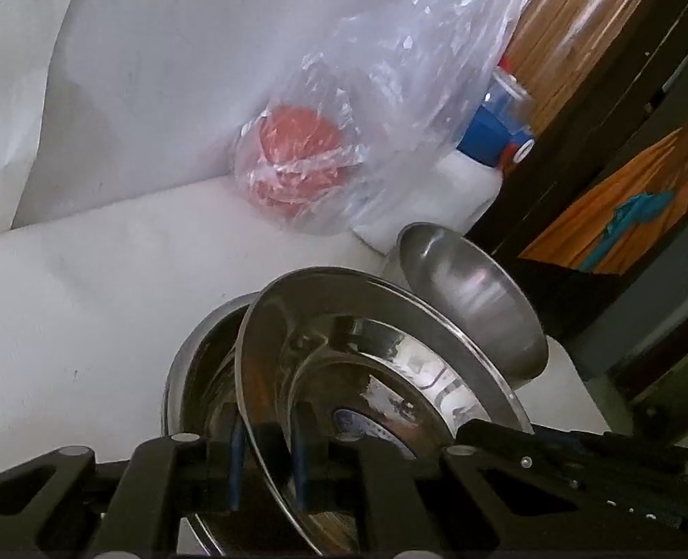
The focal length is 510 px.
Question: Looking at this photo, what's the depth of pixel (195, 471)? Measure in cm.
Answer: Its depth is about 9.6 centimeters.

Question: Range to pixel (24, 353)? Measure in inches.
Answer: I'd say 7.1 inches.

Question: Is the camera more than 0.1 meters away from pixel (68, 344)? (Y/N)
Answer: Y.

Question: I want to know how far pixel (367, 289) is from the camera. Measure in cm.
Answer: 22.1 centimeters or so.

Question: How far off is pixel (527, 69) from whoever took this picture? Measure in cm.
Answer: 39.2 centimeters from the camera.

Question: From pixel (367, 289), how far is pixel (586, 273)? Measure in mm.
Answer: Around 944 millimeters.

